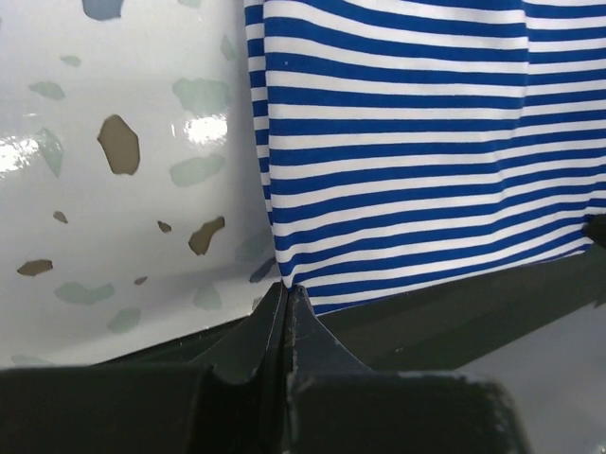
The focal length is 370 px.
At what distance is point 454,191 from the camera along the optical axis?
175 mm

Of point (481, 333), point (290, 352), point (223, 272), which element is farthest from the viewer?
point (481, 333)

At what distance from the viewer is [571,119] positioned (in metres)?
0.187

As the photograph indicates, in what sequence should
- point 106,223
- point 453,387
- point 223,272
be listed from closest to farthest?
point 453,387 → point 106,223 → point 223,272

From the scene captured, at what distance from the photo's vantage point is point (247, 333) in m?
0.092

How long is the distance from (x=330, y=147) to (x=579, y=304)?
0.332 meters

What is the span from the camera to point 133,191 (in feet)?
0.441

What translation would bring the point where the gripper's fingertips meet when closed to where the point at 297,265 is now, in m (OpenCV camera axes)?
(0.003, -0.010, 0.007)

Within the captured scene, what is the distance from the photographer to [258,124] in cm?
14.0

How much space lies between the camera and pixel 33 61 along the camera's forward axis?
0.351ft

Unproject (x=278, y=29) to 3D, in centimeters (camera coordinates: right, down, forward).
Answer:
(-1.0, -6.7, 12.3)

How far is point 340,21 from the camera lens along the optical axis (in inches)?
5.14

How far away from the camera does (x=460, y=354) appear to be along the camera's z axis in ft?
0.927

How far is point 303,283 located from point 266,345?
0.076 metres

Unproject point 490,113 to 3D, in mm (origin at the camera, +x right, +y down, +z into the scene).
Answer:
(83, -53, 167)

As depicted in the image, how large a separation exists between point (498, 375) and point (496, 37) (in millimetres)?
292

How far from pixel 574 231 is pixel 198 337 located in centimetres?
21.6

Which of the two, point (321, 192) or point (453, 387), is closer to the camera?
point (453, 387)

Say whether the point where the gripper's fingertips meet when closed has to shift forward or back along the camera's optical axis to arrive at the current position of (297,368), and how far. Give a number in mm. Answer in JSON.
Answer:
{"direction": "back", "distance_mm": 77}

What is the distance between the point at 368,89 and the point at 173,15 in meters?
0.073

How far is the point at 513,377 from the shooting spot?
1.152 feet

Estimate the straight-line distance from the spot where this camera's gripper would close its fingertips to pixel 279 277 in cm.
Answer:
3.4

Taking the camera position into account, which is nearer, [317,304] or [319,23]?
[319,23]

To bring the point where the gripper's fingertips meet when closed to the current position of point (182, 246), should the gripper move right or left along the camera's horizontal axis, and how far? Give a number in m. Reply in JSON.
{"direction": "left", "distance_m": 0.044}

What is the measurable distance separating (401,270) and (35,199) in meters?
0.149

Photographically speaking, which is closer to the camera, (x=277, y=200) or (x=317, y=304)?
(x=277, y=200)

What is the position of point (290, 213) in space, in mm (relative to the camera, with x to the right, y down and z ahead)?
(-7, -7, 146)
